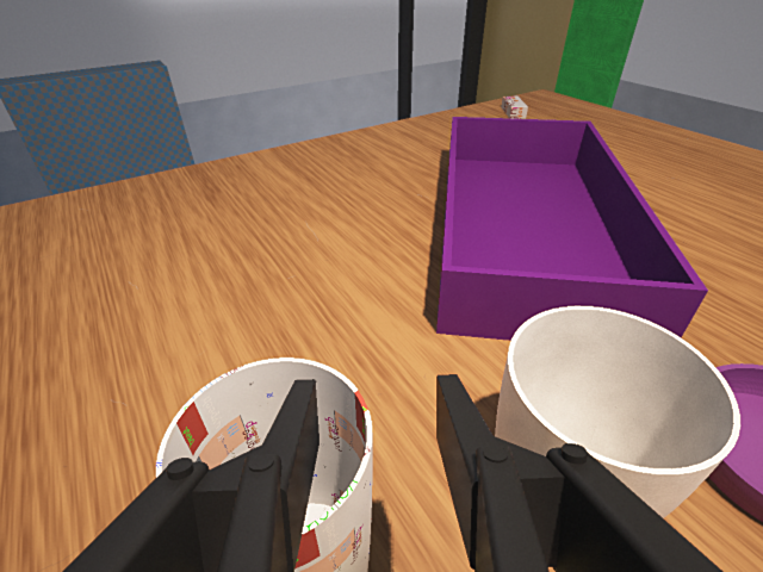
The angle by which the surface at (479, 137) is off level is 90 deg.
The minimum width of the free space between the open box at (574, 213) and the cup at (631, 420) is 6.8 cm.
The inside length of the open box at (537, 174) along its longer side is 29.8 cm.
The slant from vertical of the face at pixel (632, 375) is 3 deg.
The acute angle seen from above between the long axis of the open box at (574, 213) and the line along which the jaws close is 80 deg.
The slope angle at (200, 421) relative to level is 89 deg.
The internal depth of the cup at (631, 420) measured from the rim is 8.7 cm.
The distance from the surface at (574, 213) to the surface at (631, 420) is 26.9 cm.
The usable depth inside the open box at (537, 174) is 5.0 cm.
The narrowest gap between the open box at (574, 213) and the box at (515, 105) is 17.8 cm.
